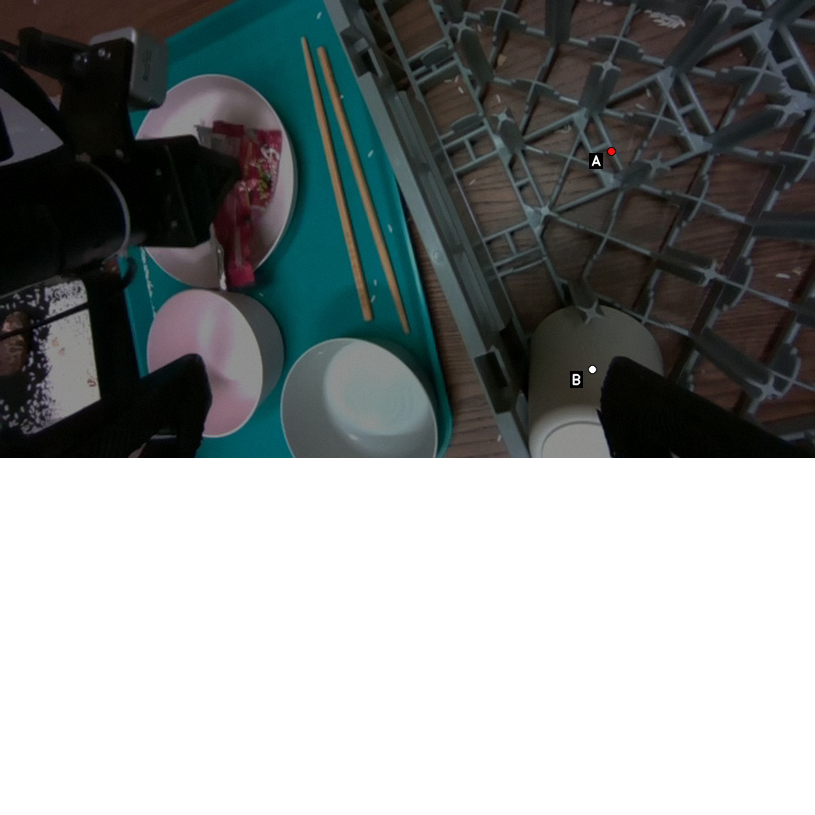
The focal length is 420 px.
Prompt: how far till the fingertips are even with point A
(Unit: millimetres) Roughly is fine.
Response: 185 mm.

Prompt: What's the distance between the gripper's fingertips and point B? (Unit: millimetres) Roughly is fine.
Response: 136 mm.

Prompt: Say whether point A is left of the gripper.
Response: No.

